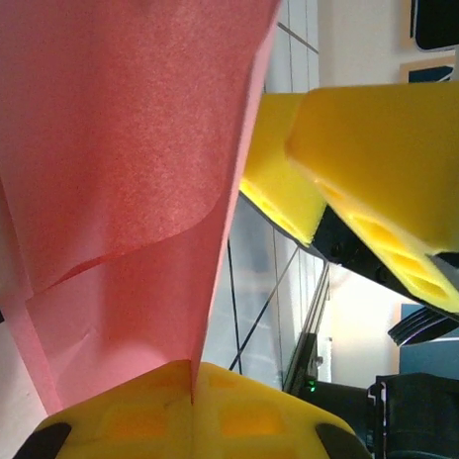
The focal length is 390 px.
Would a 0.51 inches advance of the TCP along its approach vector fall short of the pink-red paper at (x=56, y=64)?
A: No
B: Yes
B

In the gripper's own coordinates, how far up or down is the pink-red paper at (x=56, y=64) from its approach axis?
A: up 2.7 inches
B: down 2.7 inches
A

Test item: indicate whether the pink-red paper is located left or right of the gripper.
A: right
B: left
B

